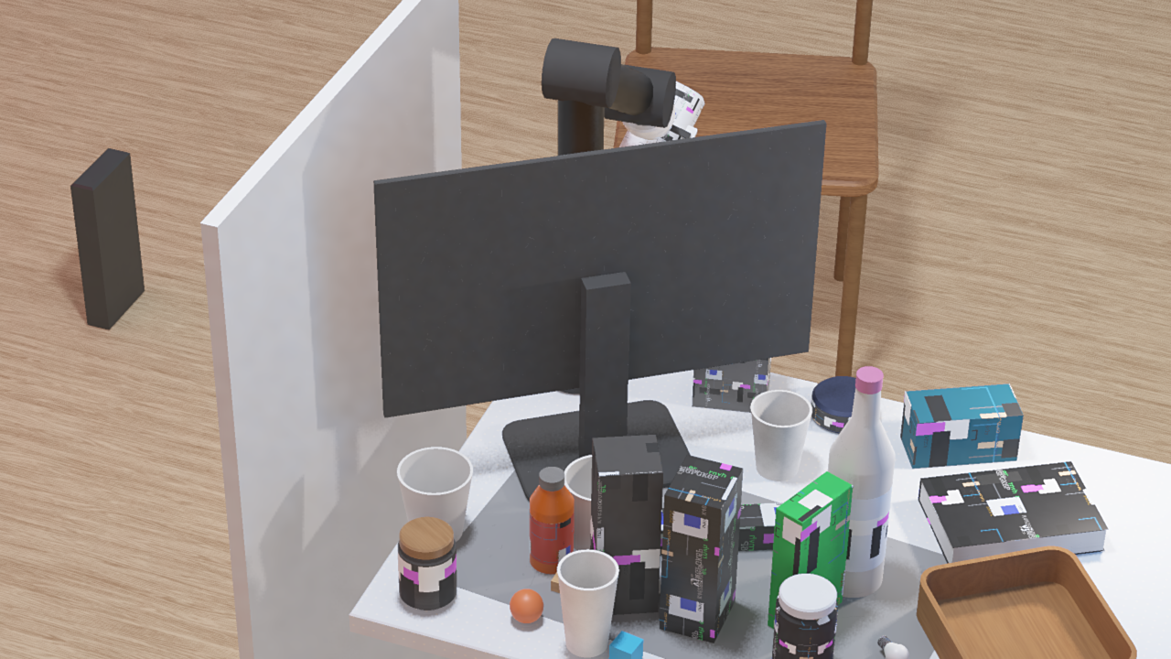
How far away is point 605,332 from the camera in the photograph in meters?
3.110

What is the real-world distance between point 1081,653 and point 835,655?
0.931 ft

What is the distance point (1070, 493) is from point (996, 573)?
179 mm

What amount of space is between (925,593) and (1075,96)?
256.6 cm

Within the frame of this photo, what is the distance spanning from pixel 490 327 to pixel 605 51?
358 millimetres

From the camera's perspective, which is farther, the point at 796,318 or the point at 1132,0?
the point at 1132,0

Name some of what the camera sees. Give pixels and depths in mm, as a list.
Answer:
- ball (526, 606): 2978 mm
- box (961, 426): 3213 mm

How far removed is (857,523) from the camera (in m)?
2.979

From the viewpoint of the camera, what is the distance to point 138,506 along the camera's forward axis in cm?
423.2

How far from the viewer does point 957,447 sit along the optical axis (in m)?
3.233

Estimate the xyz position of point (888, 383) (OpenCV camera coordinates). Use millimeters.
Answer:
(532, 96, 4529)

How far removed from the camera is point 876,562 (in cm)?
302.6

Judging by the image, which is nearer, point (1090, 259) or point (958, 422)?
point (958, 422)

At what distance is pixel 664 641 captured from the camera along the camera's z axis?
2.981 metres

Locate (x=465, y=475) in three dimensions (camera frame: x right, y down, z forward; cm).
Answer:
(-14.5, 17.6, 310.7)

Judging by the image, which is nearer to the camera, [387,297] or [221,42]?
[387,297]

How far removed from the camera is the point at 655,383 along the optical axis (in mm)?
3384

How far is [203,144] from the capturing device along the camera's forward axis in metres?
5.146
